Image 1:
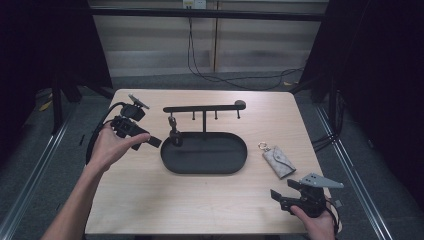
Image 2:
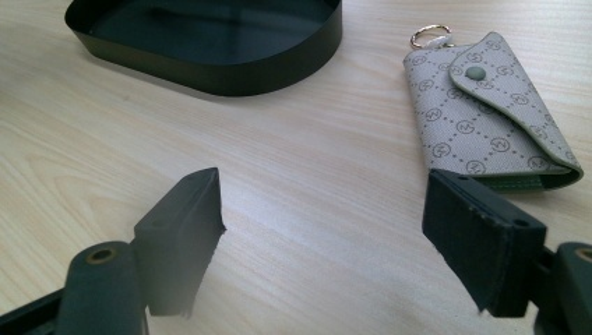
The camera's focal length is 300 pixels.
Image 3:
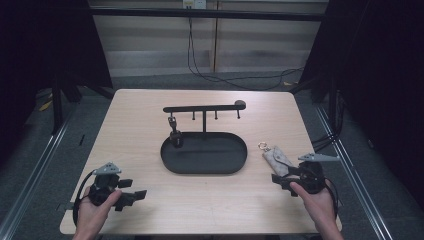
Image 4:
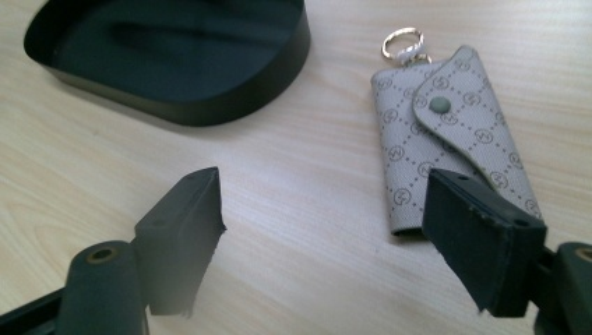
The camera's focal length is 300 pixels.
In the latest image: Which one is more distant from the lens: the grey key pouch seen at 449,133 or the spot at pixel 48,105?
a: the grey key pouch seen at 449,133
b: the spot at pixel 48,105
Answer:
b
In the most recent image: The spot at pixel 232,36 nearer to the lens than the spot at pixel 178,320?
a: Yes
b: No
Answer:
b
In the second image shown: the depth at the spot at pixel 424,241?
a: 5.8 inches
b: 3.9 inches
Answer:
a
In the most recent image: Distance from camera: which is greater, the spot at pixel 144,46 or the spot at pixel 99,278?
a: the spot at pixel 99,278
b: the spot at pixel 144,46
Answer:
b
